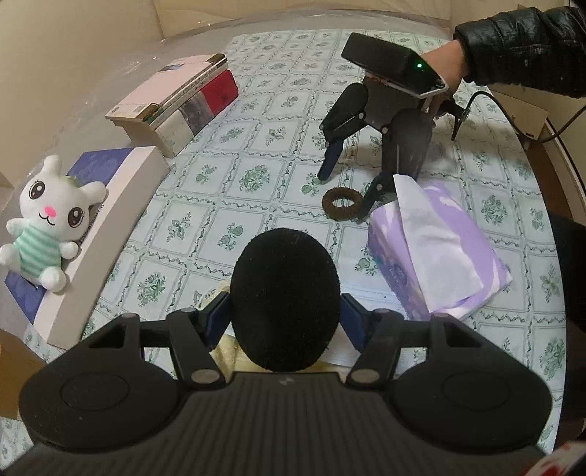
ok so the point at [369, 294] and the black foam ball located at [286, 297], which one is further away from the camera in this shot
the point at [369, 294]
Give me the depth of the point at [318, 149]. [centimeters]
40.2 cm
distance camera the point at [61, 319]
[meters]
0.266 m
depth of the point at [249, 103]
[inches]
20.5 in
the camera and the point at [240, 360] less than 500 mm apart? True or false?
true
